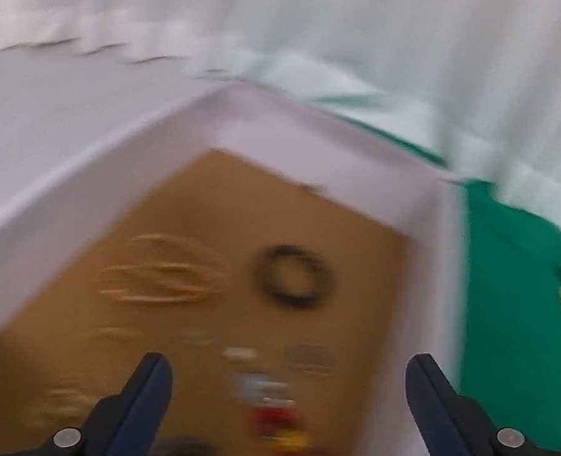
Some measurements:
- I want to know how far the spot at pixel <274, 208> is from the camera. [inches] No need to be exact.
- 17 inches
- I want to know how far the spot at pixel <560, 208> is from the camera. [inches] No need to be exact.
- 26 inches
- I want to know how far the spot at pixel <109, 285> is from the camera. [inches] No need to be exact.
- 12 inches
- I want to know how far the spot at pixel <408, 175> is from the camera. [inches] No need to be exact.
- 17 inches
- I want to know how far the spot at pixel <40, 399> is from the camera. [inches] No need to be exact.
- 9 inches
